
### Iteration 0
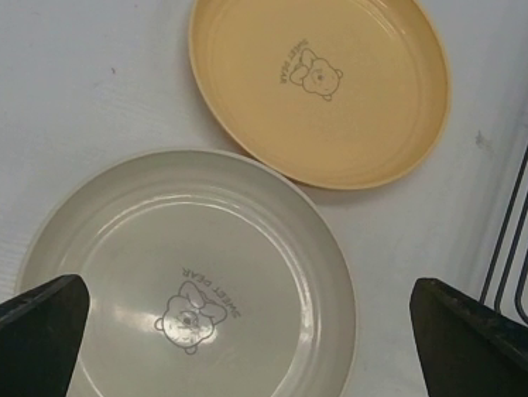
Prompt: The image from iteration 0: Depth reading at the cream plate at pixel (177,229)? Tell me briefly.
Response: 34.5 centimeters.


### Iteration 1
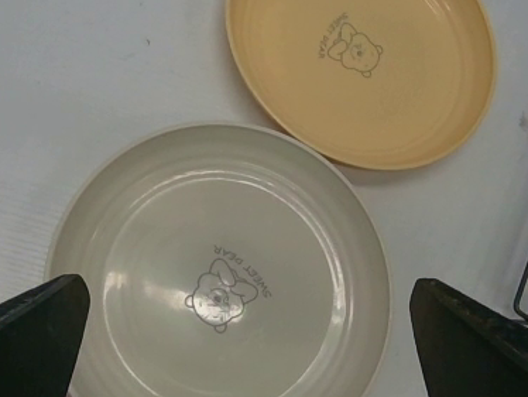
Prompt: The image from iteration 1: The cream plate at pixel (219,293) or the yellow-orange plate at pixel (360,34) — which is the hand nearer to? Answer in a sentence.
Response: The answer is the cream plate.


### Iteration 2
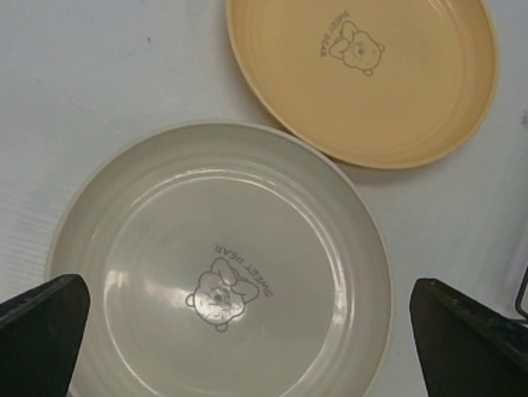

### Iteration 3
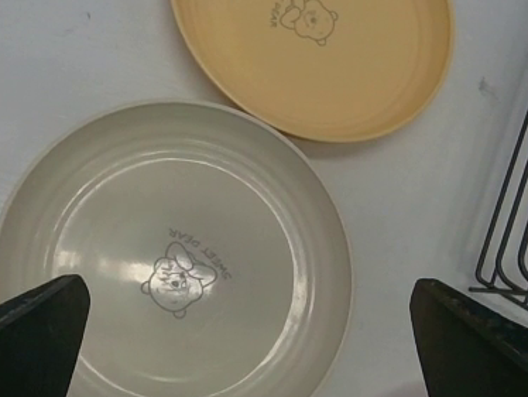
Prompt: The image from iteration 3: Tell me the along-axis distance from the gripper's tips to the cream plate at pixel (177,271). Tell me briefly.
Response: Roughly 9.8 centimeters.

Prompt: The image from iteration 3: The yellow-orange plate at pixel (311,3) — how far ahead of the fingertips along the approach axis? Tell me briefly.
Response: Around 27.7 centimeters forward.

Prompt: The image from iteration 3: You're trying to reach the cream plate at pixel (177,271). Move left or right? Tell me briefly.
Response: From what I can see, left.

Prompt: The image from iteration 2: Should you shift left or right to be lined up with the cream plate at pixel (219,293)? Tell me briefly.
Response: Left, as far as I can tell.

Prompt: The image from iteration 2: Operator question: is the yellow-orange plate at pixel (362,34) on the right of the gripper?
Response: Yes

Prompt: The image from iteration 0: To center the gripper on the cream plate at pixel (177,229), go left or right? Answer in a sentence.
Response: Pretty sure it's left.

